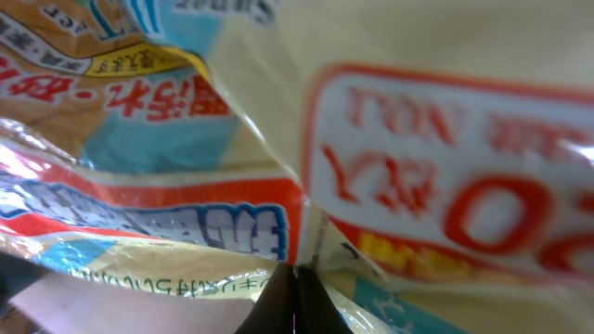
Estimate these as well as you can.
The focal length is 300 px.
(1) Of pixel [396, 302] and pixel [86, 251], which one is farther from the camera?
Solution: pixel [86, 251]
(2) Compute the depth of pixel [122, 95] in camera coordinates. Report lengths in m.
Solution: around 0.101 m
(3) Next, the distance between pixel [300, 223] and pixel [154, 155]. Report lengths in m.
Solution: around 0.049 m
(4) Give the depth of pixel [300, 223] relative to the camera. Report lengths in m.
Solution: around 0.091 m
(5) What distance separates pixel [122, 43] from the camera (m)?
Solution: around 0.106 m
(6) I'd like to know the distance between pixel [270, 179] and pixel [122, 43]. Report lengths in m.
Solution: around 0.074 m
